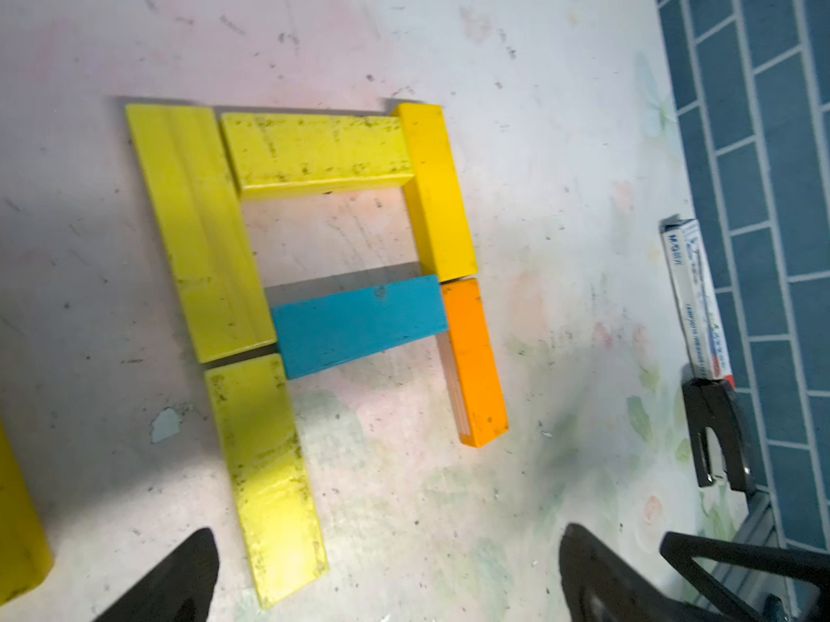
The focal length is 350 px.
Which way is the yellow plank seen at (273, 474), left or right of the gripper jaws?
left
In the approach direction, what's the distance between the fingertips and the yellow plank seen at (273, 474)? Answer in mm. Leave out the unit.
38
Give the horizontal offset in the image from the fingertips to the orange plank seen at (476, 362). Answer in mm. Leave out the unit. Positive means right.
+50
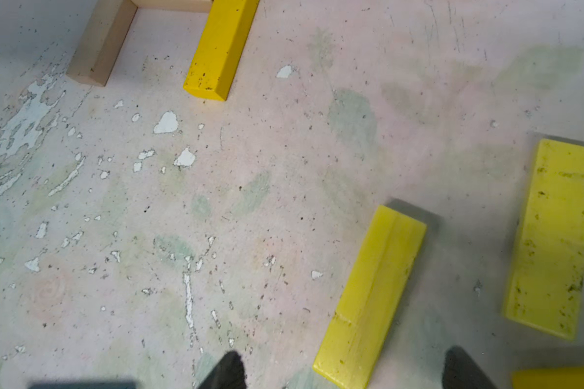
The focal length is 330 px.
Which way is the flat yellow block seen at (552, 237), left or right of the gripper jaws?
right
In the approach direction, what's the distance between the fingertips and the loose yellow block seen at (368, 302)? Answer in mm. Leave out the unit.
67
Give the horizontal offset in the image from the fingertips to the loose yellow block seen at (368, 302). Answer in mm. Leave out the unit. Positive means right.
+17
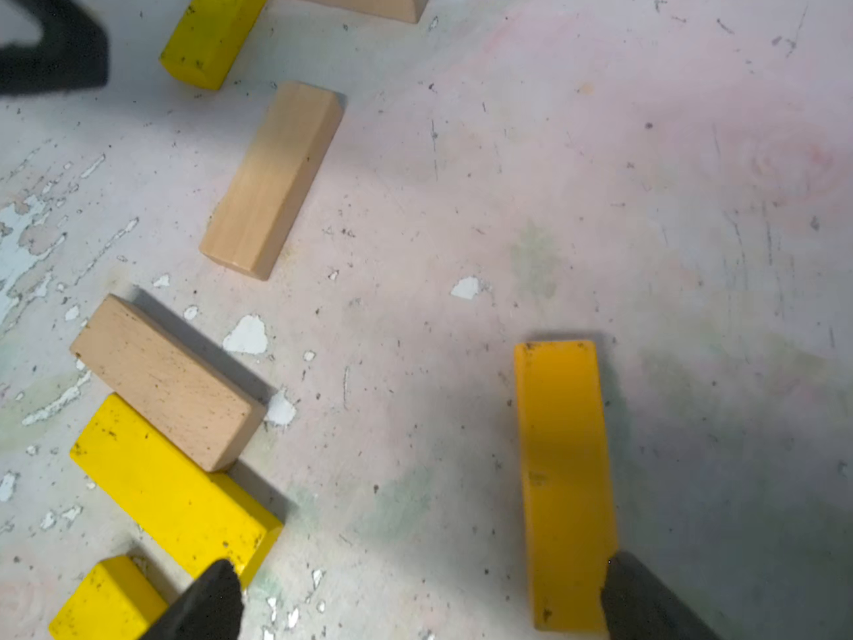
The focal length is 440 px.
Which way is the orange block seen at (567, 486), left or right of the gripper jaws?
right
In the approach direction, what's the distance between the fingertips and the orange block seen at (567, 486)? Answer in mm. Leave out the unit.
52
